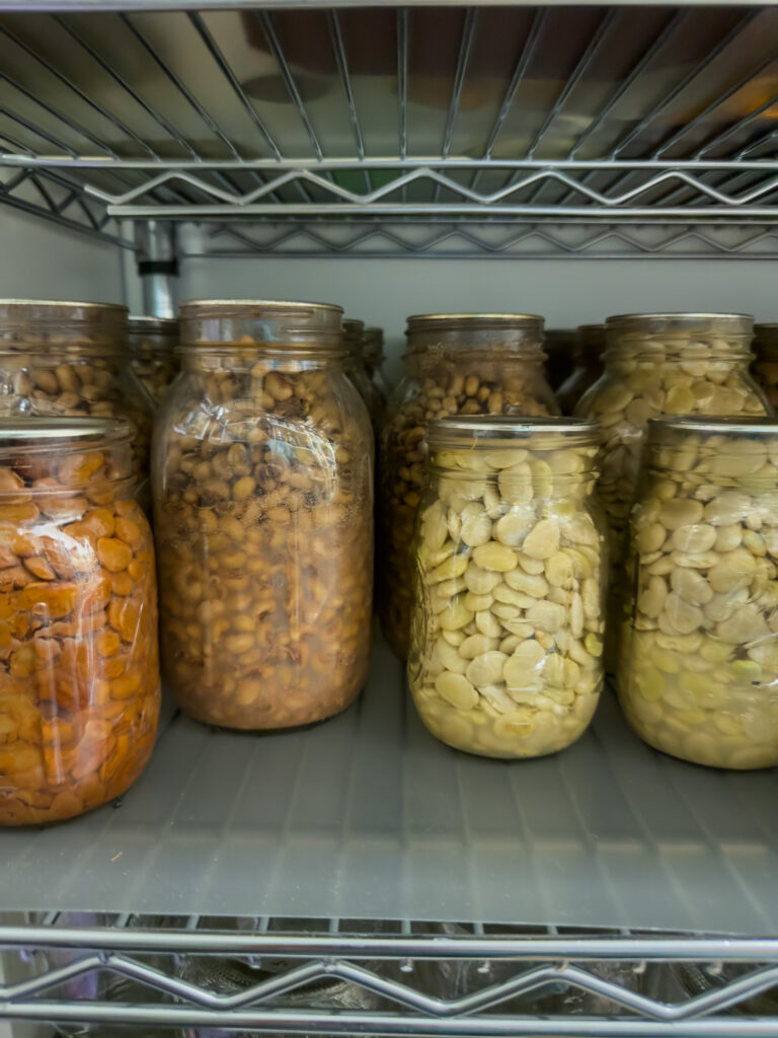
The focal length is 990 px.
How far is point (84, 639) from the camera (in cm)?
36.0
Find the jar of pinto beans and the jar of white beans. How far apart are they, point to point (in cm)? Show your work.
Jar of pinto beans: pixel (264, 516), depth ≈ 40.7 cm
Jar of white beans: pixel (508, 585), depth ≈ 39.1 cm
Difference across the image ≈ 10.1 cm
Depth difference = 40.7 - 39.1 = 1.6 cm
Distance = √(difference across the image² + depth difference²) = √(10.1² + 1.6²) = 10.2 cm
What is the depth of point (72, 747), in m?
0.364
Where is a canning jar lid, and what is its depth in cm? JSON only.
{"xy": [512, 431], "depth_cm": 37.8}
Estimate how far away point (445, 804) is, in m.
0.391
